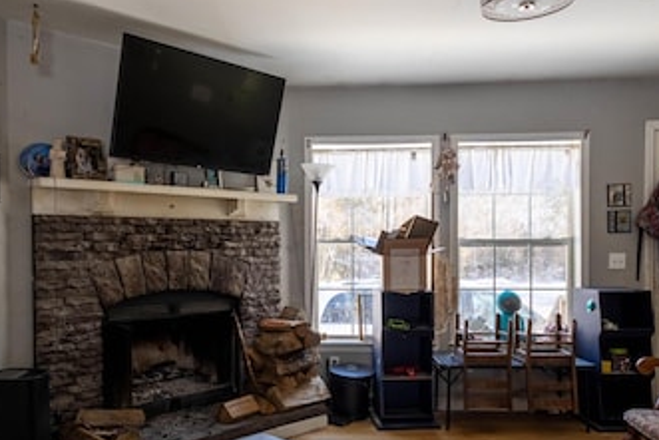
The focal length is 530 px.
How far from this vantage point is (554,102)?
13.3 feet

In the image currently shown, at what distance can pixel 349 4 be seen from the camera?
269cm

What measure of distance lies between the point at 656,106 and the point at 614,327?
5.48 feet

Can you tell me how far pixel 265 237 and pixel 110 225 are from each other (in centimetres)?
112

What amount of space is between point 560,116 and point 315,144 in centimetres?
182

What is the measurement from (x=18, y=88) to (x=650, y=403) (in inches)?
177

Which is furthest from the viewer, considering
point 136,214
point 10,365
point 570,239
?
point 570,239

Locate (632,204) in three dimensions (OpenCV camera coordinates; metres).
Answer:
(2.21, -0.10, 4.01)

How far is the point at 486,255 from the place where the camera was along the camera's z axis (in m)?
4.04

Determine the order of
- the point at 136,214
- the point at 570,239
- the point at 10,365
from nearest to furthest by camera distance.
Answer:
the point at 10,365
the point at 136,214
the point at 570,239

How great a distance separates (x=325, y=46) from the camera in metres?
3.26

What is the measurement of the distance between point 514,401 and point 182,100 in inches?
117

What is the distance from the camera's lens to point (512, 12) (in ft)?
7.10

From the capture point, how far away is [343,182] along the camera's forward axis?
4102mm

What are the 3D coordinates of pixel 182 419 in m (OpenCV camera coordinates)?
(-0.91, 1.23, 3.12)

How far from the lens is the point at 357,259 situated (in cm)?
410

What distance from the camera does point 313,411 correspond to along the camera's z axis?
3.48 m

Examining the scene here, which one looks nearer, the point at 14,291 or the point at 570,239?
the point at 14,291

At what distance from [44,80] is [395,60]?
210 centimetres

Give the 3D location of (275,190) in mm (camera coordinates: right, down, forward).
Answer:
(-391, -200, 3753)

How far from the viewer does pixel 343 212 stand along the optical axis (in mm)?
4090

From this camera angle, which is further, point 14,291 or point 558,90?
point 558,90

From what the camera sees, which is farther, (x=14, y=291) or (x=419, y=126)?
(x=419, y=126)
